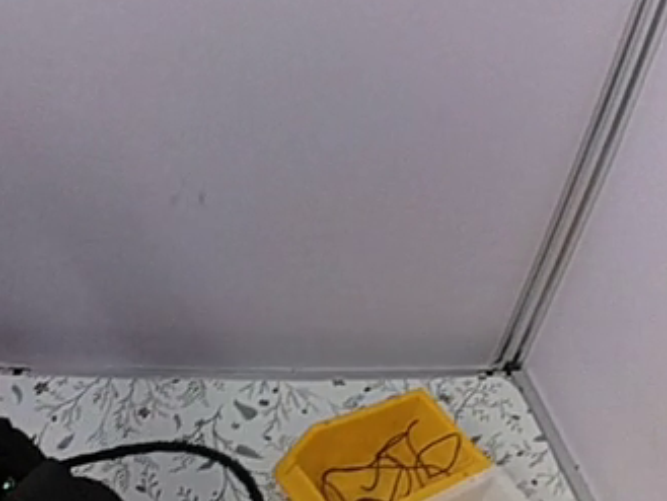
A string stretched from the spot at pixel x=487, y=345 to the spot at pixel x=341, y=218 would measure 312mm.
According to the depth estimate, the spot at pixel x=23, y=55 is 606mm from the camera.
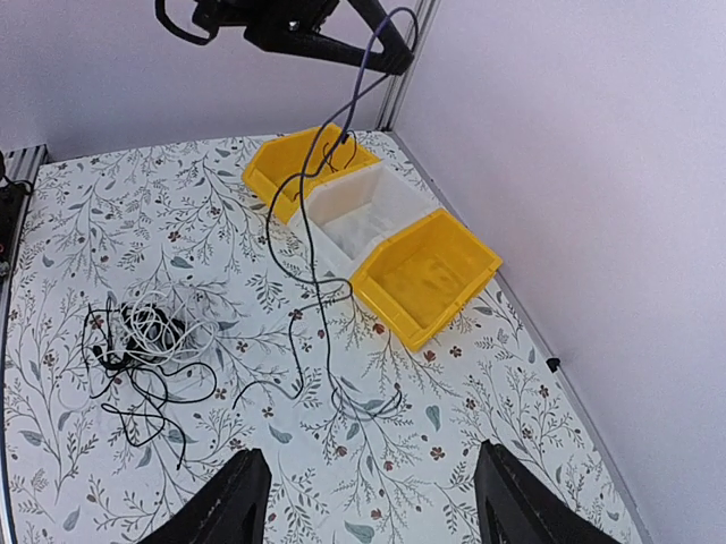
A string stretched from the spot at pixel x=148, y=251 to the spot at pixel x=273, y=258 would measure 176mm.
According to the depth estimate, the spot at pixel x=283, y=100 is 714mm from the camera.
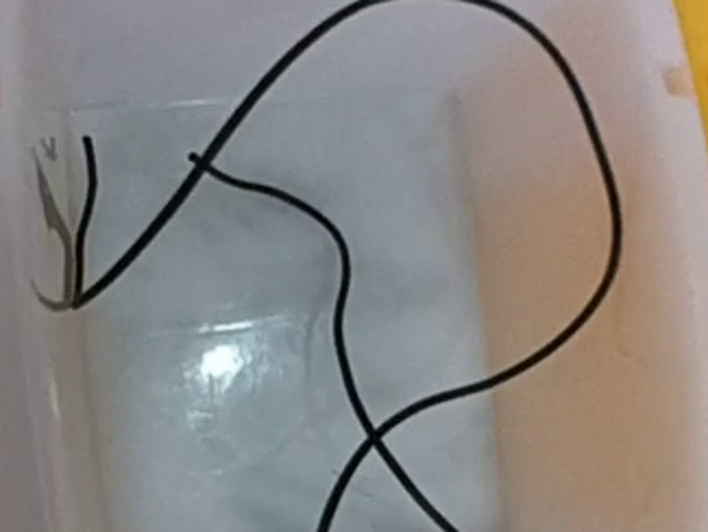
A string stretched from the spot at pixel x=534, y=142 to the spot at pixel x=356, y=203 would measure 47mm.
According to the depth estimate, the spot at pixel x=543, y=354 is 160mm from the camera.
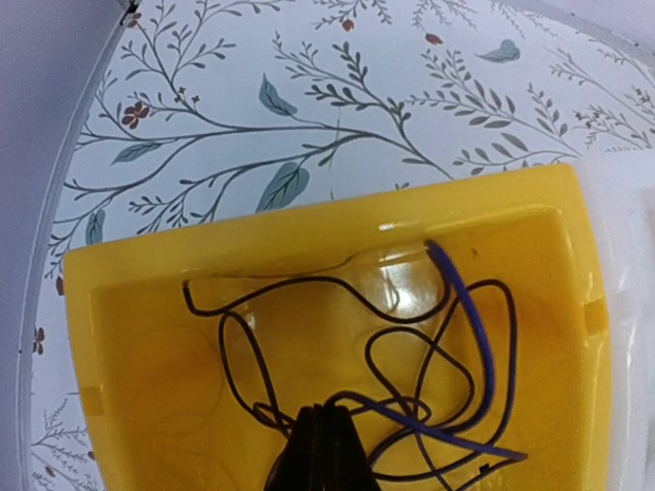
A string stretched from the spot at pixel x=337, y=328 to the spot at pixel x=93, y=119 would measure 167mm.
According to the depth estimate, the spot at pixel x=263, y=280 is 138mm from the camera.
